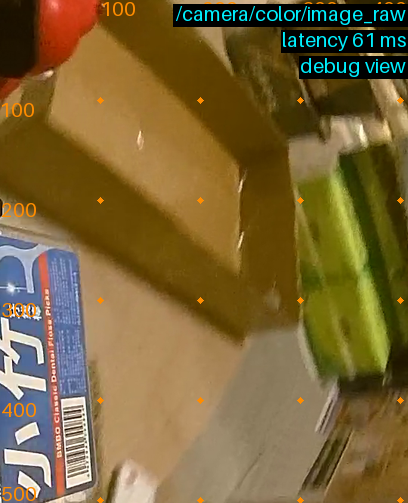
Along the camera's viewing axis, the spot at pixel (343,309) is 70 cm out.
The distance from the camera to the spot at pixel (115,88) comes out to 46 cm.
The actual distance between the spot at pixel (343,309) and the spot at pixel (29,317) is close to 61 cm.
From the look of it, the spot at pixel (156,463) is 39 cm from the camera.
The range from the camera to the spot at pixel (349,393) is 78 cm.
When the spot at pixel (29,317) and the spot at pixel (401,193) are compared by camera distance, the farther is the spot at pixel (401,193).
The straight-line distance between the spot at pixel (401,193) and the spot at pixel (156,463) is 48 cm.
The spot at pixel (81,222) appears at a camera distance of 36 cm.
